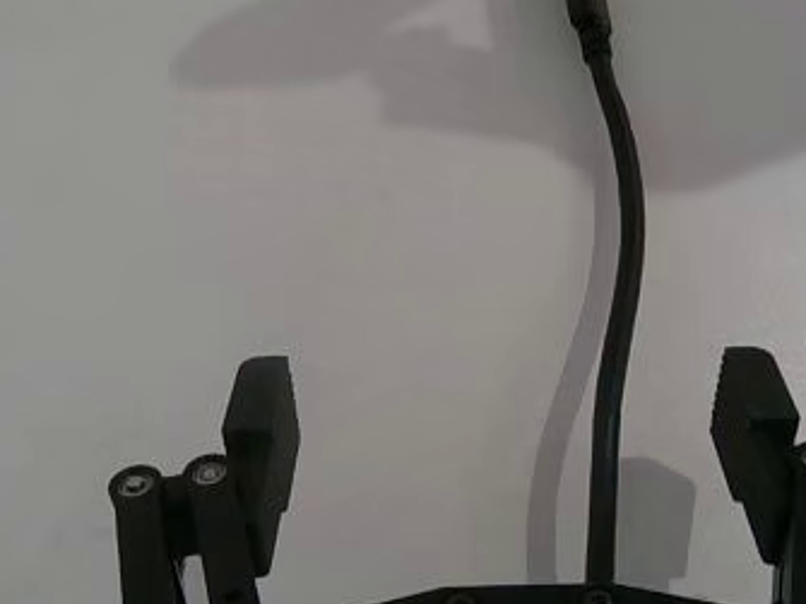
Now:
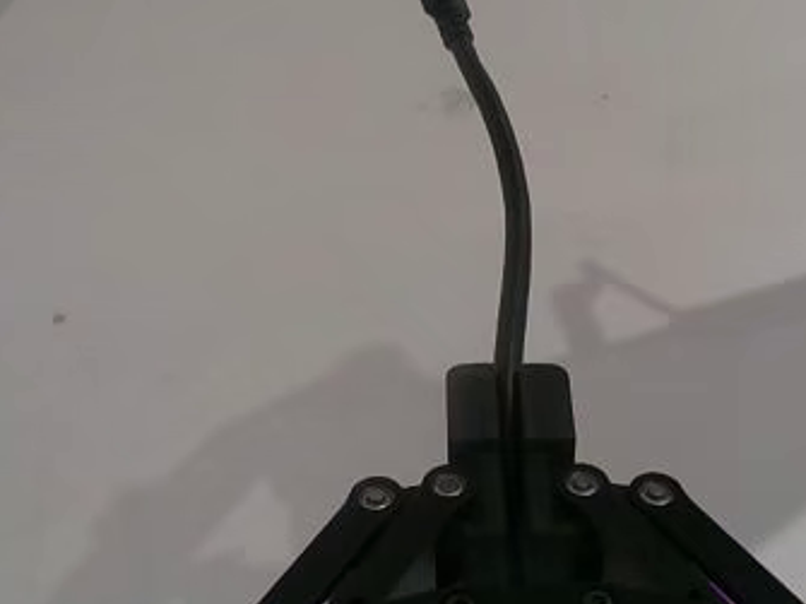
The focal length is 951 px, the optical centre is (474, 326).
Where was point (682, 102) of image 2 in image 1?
out of view
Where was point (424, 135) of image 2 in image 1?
out of view
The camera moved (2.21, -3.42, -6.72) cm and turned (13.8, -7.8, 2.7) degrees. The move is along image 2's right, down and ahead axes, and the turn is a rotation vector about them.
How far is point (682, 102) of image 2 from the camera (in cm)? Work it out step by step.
Same point in image 1: out of view, so can't triangulate
Estimated depth ≈ 38.5 cm
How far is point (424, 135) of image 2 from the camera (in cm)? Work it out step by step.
Same point in image 1: out of view, so can't triangulate
Estimated depth ≈ 40.5 cm
